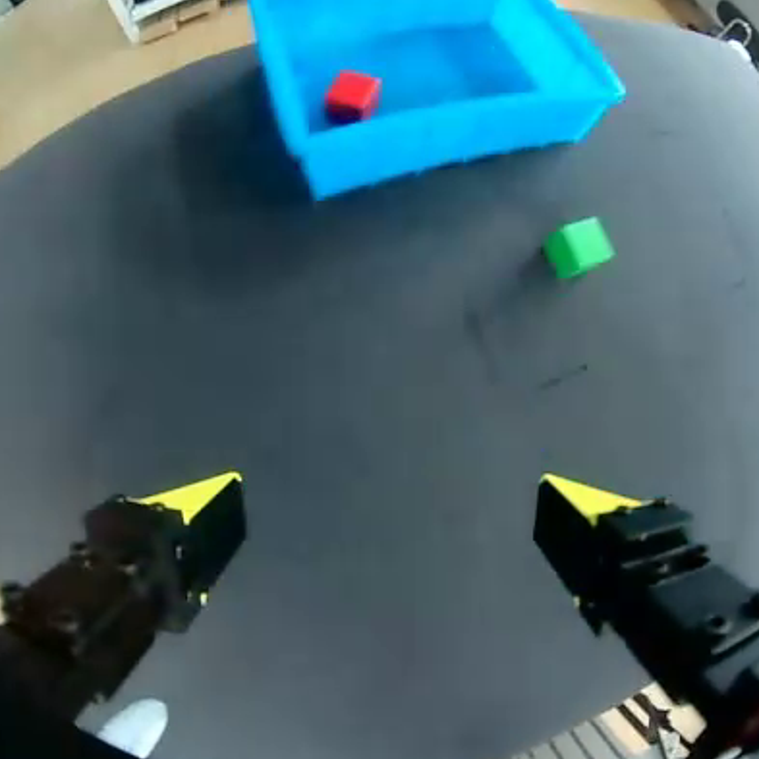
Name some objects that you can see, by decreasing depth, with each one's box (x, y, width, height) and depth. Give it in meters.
1. red cube: [324, 70, 56, 52], 0.236 m
2. green cube: [543, 218, 71, 60], 0.232 m

